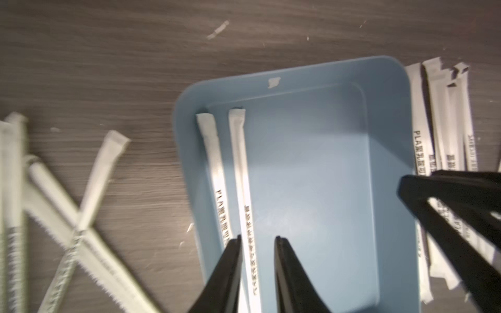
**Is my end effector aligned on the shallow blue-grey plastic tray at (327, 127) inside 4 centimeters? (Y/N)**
N

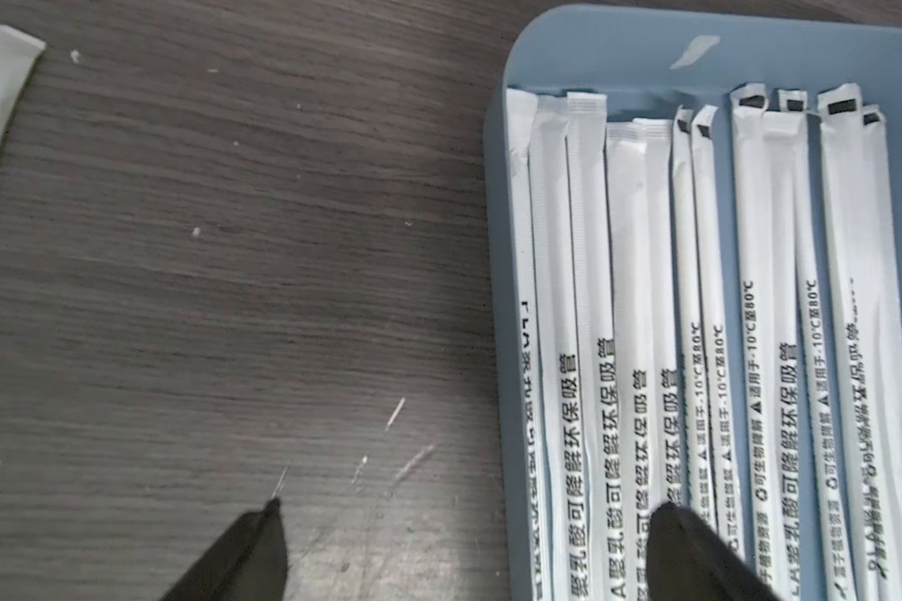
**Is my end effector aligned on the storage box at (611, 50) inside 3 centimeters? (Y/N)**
N

